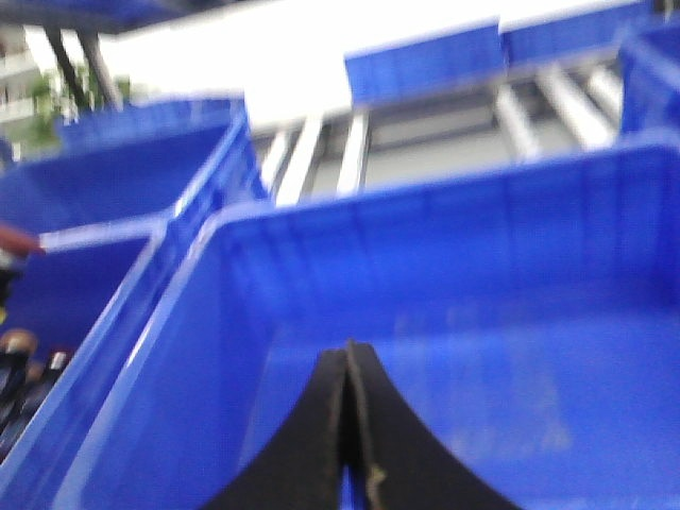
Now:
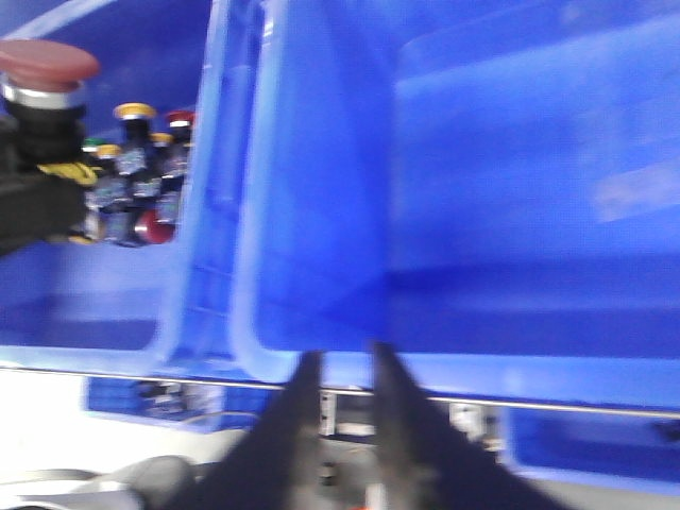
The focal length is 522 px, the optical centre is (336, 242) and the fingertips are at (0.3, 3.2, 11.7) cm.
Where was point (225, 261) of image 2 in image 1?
[67, 453]
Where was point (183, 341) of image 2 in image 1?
out of view
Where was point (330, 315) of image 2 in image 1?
out of view
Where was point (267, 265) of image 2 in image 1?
[110, 454]
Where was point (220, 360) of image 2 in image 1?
out of view
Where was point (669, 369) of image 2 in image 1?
out of view
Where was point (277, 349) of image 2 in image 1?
out of view
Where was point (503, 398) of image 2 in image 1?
out of view
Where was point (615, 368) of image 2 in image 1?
out of view
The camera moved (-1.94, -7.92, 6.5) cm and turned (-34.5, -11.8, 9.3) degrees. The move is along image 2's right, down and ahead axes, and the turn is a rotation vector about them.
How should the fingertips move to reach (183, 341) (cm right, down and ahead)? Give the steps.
Match in image 1: out of view, so can't triangulate
Estimated depth: about 30.7 cm
Right of the camera = (x - centre x) * depth / focal length = (183 - 336) * 30.7 / 522 = -9.0 cm
Down from the camera = (y - centre y) * depth / focal length = (341 - 242) * 30.7 / 522 = 5.8 cm
Offset = (right, down, depth) - fingertips = (-9.0, 5.8, 30.7) - (0.3, 3.2, 11.7) = (-9.3, 2.6, 19.0) cm
Would the fingertips close on that exact spot? no
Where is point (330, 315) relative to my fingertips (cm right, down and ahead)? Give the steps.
Match in image 1: out of view, so can't triangulate
Estimated depth: about 34.3 cm
Right of the camera = (x - centre x) * depth / focal length = (330 - 336) * 34.3 / 522 = -0.4 cm
Down from the camera = (y - centre y) * depth / focal length = (315 - 242) * 34.3 / 522 = 4.8 cm
Offset = (right, down, depth) - fingertips = (-0.4, 4.8, 34.3) - (0.3, 3.2, 11.7) = (-0.7, 1.6, 22.6) cm
Would the fingertips close on that exact spot? no
